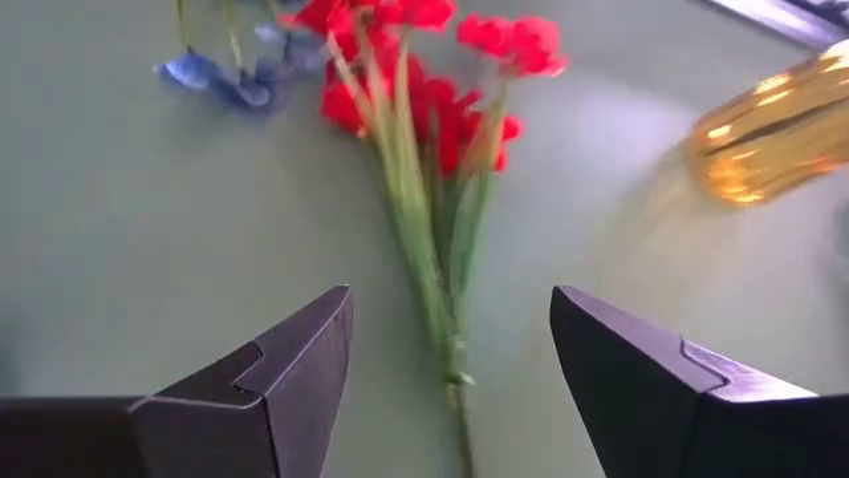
> fingertips to the loose red flower at (425,120) under 2 inches? Reply YES or NO.
NO.
